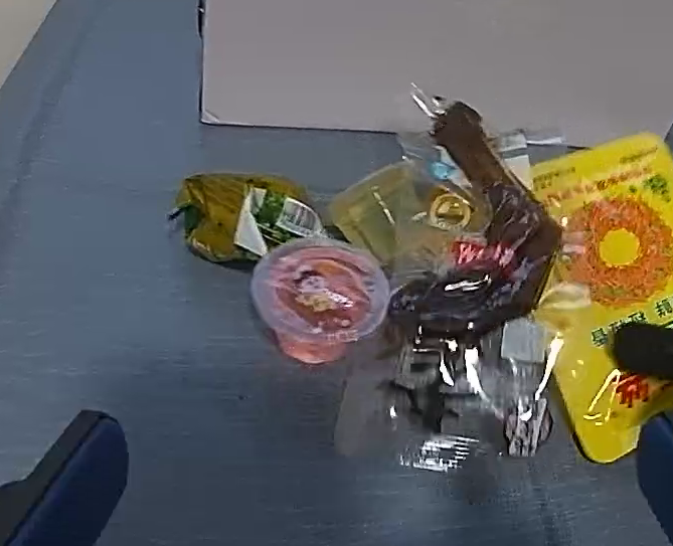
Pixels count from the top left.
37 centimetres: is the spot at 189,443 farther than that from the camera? No
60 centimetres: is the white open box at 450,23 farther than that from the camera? No
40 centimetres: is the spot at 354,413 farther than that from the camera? No
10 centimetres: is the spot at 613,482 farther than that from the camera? Yes
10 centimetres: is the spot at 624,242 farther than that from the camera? Yes
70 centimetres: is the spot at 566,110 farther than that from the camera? No
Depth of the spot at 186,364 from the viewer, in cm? 21.8 centimetres
